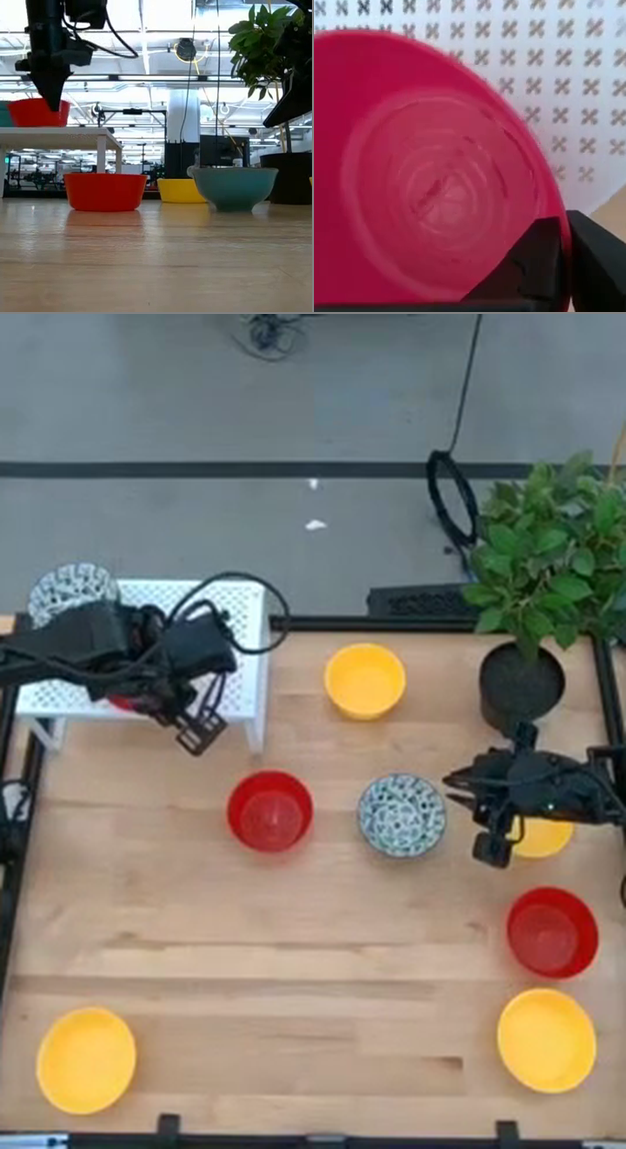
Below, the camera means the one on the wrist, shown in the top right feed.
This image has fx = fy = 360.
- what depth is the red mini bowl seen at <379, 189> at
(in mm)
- About 154mm.
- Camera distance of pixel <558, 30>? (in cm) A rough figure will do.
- About 14cm.
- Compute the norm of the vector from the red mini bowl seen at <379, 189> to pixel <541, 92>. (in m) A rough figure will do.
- About 0.08m.
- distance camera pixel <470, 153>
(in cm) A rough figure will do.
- About 14cm.
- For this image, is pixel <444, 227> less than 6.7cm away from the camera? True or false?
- False.
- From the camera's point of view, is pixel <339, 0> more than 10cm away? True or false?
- True.
